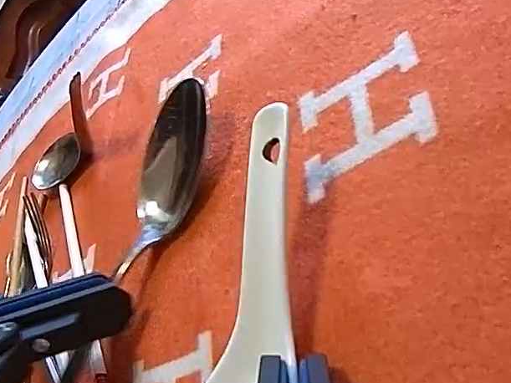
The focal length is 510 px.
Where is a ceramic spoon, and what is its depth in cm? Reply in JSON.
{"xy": [258, 262], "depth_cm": 13.5}
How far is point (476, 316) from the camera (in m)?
0.108
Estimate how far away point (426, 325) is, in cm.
11.6
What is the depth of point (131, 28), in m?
0.333
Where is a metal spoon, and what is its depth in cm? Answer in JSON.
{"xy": [171, 160], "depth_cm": 19.4}
